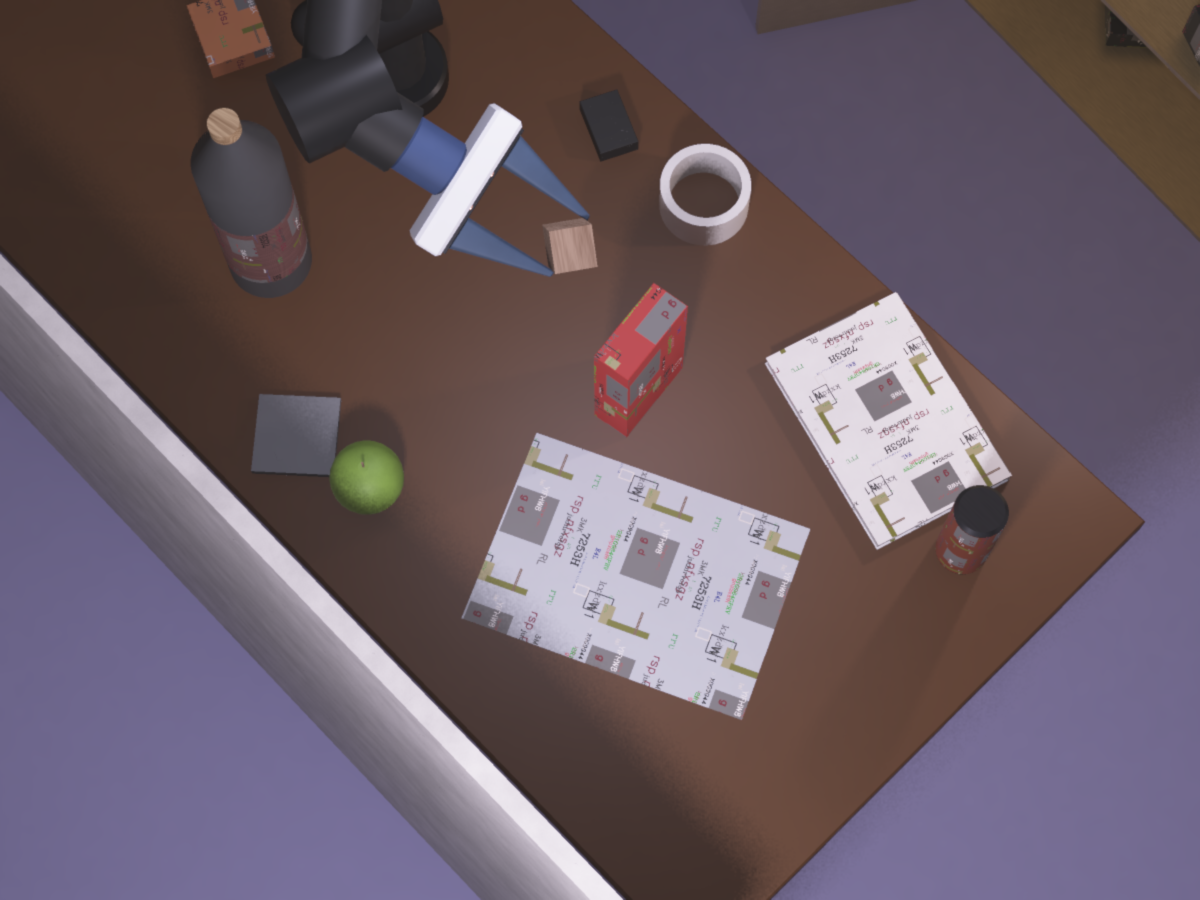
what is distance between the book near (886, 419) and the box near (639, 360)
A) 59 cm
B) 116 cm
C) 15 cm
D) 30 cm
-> D
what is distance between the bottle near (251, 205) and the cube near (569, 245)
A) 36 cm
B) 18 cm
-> A
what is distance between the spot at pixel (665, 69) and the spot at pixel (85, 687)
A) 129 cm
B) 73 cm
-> A
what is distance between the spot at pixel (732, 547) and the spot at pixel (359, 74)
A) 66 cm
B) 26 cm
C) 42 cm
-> A
